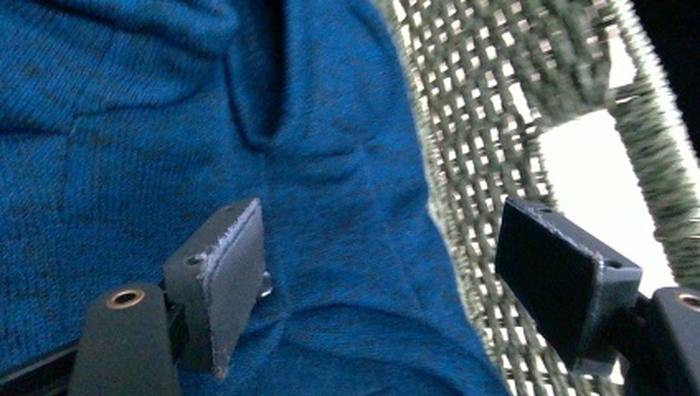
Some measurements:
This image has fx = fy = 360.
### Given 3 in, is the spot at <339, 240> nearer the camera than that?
no

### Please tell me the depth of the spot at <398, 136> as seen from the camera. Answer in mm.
roughly 190 mm

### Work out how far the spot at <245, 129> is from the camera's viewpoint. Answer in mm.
roughly 146 mm

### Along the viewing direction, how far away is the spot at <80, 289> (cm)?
roughly 11.7 cm

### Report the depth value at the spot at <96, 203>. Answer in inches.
roughly 4.8 in

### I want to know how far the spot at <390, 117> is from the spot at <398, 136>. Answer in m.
roughly 0.011 m

